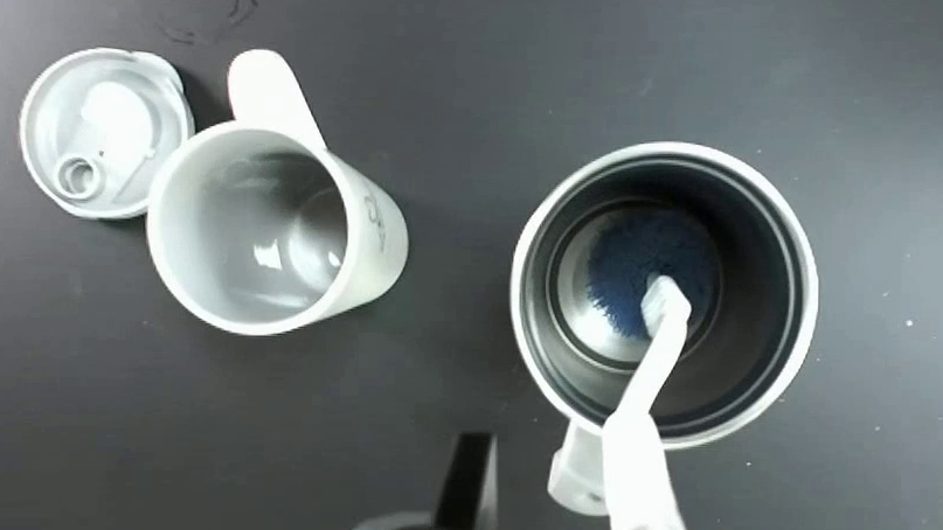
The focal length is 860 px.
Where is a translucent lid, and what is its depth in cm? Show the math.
Position in the image: (104, 118)
Opposite edges: (56, 202), (145, 52)
Apparent size = √((145 - 56)² + (202 - 52)²) = 174 px
Actual size ≈ 9.2 cm
Depth = focal length · actual size / apparent size = 860 · 9.2 / 174 = 45.5 cm
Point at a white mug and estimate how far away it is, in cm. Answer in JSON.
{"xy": [276, 229], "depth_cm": 44.7}
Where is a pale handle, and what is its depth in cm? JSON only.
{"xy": [265, 95], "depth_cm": 36.3}
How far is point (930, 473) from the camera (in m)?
0.469
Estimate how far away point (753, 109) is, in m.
0.448
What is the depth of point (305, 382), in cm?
47.7
